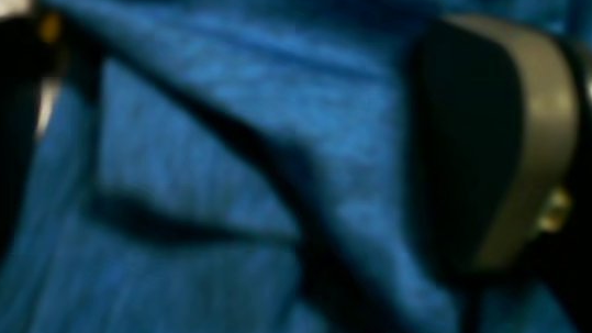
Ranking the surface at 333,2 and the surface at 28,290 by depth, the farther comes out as the surface at 28,290.
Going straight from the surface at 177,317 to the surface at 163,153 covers 4 centimeters.
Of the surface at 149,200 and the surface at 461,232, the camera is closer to the surface at 461,232.
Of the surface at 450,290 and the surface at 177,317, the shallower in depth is the surface at 450,290.
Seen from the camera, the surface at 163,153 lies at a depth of 11 centimeters.
